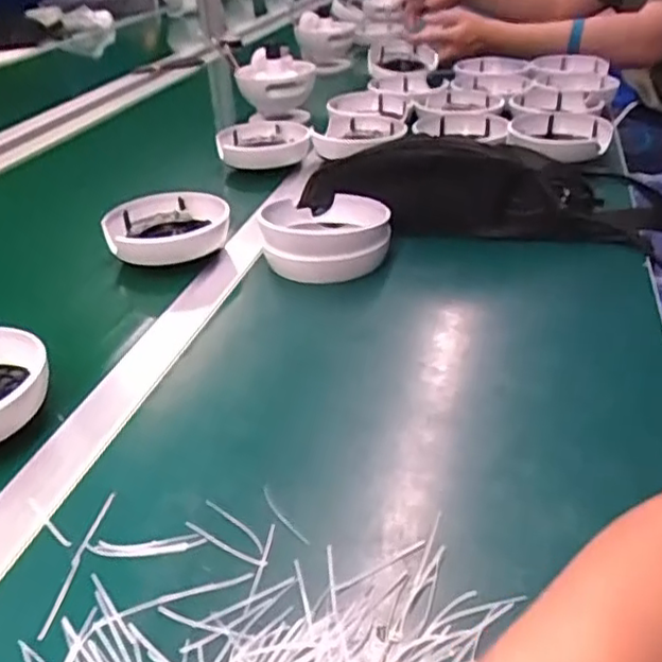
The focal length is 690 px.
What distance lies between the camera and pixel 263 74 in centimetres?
105.1

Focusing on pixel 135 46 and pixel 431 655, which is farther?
pixel 135 46

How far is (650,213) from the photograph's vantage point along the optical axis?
0.69 meters

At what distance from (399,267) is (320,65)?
0.98 metres

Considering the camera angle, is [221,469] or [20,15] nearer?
[221,469]

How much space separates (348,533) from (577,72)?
100.5 cm

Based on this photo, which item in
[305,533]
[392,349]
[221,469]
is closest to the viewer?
[305,533]

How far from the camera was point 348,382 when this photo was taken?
0.47 metres

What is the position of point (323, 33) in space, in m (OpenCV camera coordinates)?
(-0.015, -0.574, 1.323)

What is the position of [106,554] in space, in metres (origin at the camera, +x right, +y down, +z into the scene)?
(-0.116, 0.116, 0.356)

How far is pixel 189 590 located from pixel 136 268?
36.8cm

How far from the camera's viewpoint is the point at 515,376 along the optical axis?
0.47 m

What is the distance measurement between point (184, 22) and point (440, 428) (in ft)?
7.36

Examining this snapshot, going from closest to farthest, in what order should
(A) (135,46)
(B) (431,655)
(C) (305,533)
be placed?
1. (B) (431,655)
2. (C) (305,533)
3. (A) (135,46)

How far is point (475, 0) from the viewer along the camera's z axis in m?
1.72

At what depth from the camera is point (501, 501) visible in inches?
14.87

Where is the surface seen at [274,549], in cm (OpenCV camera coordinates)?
(-2.9, 11.2, 35.1)

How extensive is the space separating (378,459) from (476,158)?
341 mm

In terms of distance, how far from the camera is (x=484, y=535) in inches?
14.13

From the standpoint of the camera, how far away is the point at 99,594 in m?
0.34

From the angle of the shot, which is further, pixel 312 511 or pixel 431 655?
pixel 312 511

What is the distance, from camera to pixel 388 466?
0.40 m

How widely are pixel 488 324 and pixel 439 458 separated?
0.16 metres
